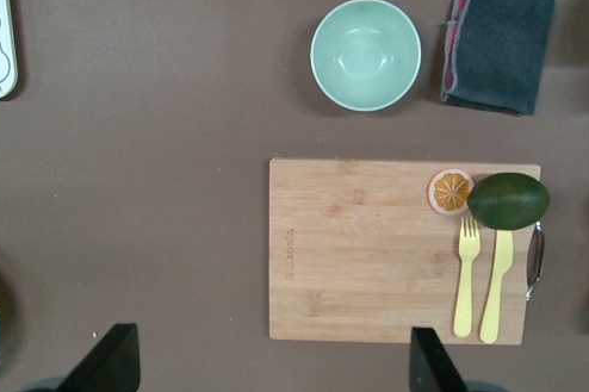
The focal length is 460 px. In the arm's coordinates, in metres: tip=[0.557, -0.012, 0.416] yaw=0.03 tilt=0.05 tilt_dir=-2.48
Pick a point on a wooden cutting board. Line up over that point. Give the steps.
Wooden cutting board: pixel (366, 263)
Spot straight below the gripper: (309, 171)
Offset right in the image ~ 0.070 m
Offset up in the image ~ -0.118 m
Image right, in the arm's axes = (cos(yaw), sin(yaw)) = (cos(0.03), sin(0.03)) = (1.000, 0.030)
Image up, in the arm's axes = (-sin(yaw), cos(yaw)) = (-0.030, 1.000)
Move = offset right * image right + offset up * image up = 0.070 * (1.000, 0.030) + (-0.118) * (-0.030, 1.000) = (0.074, -0.116) m
Goal = tip + move = (0.557, -0.012) + (0.074, -0.116) = (0.631, -0.128) m
Distance to move = sqrt(0.074**2 + (-0.116)**2) = 0.138 m
Lined up before moving (within 0.02 m)? 0.138 >= 0.02, so no
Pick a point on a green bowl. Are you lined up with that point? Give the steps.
Green bowl: pixel (366, 42)
Spot straight below the gripper: (309, 171)
Offset right in the image ~ 0.068 m
Offset up in the image ~ 0.153 m
Image right, in the arm's axes = (cos(yaw), sin(yaw)) = (cos(0.03), sin(0.03)) = (1.000, 0.030)
Image up, in the arm's axes = (-sin(yaw), cos(yaw)) = (-0.030, 1.000)
Move = offset right * image right + offset up * image up = 0.068 * (1.000, 0.030) + 0.153 * (-0.030, 1.000) = (0.063, 0.155) m
Goal = tip + move = (0.557, -0.012) + (0.063, 0.155) = (0.620, 0.143) m
Distance to move = sqrt(0.063**2 + 0.155**2) = 0.167 m
Lined up (within 0.02 m)? 0.167 >= 0.02, so no
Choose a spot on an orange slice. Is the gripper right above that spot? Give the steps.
Orange slice: pixel (451, 186)
Spot straight below the gripper: (309, 171)
Offset right in the image ~ 0.171 m
Offset up in the image ~ -0.018 m
Image right, in the arm's axes = (cos(yaw), sin(yaw)) = (cos(0.03), sin(0.03)) = (1.000, 0.030)
Image up, in the arm's axes = (-sin(yaw), cos(yaw)) = (-0.030, 1.000)
Move = offset right * image right + offset up * image up = 0.171 * (1.000, 0.030) + (-0.018) * (-0.030, 1.000) = (0.172, -0.013) m
Goal = tip + move = (0.557, -0.012) + (0.172, -0.013) = (0.729, -0.025) m
Distance to move = sqrt(0.172**2 + (-0.013)**2) = 0.172 m
Lined up (within 0.02 m)? 0.172 >= 0.02, so no
